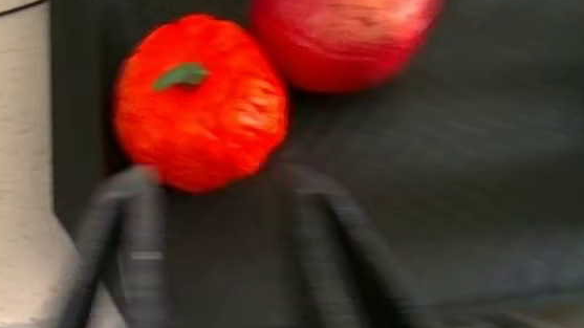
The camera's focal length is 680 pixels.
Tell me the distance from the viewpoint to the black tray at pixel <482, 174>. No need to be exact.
35 cm.
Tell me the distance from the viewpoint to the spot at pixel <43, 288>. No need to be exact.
32 cm.
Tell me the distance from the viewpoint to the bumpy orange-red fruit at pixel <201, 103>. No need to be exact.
30 cm.
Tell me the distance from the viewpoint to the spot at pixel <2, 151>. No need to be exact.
36 cm.
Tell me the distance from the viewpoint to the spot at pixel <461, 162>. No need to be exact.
35 cm.
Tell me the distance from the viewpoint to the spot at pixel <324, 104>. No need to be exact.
37 cm.
